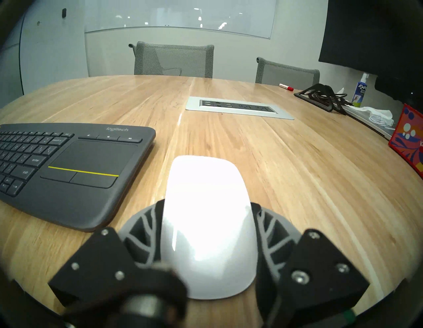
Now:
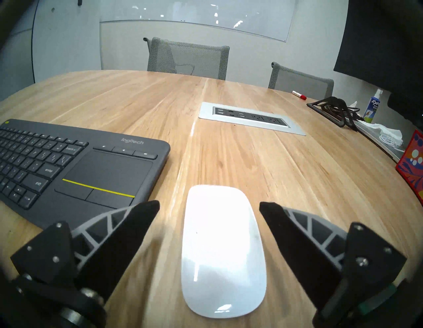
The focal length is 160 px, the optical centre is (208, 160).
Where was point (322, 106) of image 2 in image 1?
[309, 94]
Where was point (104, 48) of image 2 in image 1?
[91, 58]
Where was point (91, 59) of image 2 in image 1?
[79, 69]
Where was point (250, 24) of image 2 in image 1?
[234, 25]
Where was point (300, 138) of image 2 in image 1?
[289, 122]
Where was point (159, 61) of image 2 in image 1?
[145, 64]
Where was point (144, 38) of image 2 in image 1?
[129, 45]
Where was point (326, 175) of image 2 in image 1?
[317, 151]
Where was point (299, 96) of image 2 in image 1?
[286, 88]
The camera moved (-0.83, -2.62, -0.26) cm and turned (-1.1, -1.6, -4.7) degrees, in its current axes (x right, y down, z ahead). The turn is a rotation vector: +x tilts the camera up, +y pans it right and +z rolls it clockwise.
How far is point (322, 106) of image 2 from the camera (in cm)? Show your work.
Same point in image 1: (309, 94)
Lens distortion: too large to triangulate
Depth by eye ≈ 63.2 cm
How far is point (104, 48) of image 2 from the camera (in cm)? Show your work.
Same point in image 1: (91, 58)
Lens distortion: too large to triangulate
Depth by eye ≈ 216.5 cm
